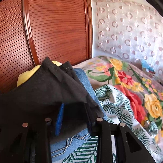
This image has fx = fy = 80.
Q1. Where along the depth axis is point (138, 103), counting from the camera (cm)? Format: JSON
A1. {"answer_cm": 45.7}

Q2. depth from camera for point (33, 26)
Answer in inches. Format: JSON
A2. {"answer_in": 16.9}

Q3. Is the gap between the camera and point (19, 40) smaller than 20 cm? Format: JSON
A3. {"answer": false}

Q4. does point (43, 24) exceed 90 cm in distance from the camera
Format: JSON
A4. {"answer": false}

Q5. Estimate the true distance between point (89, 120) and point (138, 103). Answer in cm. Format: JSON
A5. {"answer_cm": 57.9}

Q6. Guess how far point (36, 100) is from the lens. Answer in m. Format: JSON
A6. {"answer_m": 0.114}

